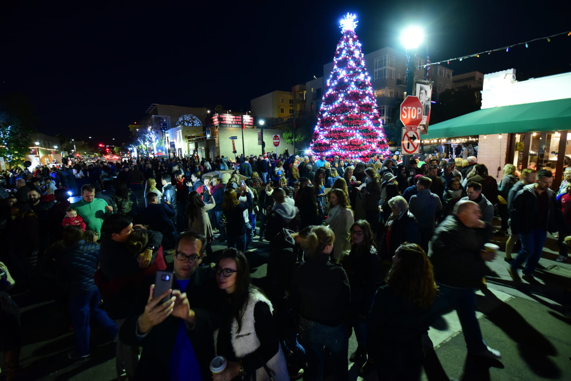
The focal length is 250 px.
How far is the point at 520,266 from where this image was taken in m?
4.61

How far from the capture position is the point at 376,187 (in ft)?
19.7

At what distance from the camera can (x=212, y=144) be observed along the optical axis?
3988 cm

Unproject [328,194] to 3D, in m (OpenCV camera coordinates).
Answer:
(0.81, 0.08, 4.71)

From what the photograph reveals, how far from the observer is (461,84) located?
184 ft

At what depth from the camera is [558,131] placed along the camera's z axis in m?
10.6

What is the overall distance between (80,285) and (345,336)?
313 cm

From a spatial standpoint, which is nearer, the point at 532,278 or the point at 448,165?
the point at 532,278

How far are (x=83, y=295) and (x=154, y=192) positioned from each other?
2660 millimetres

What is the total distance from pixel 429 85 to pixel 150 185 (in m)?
8.74

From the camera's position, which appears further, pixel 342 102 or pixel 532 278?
pixel 342 102

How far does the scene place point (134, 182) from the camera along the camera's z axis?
480 inches

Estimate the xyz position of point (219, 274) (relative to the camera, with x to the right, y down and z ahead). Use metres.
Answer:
(-0.50, 0.64, 1.93)

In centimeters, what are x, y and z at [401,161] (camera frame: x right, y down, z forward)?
(658, -162, 1431)

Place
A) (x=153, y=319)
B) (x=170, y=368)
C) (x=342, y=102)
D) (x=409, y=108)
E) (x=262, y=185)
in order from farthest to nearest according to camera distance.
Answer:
(x=342, y=102) > (x=262, y=185) > (x=409, y=108) > (x=170, y=368) > (x=153, y=319)

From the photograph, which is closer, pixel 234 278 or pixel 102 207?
pixel 234 278

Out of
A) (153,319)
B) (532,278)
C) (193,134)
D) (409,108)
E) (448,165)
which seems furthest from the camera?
(193,134)

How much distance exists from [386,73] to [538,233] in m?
39.2

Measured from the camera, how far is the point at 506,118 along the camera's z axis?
9648mm

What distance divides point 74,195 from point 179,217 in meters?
7.23

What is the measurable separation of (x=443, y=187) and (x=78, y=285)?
8.02 meters

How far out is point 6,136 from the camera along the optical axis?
2156 centimetres

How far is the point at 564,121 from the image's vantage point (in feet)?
26.2
